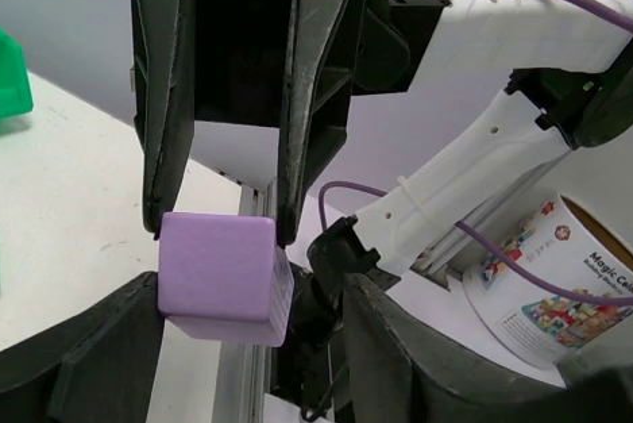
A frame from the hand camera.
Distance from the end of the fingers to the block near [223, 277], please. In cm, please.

1.8

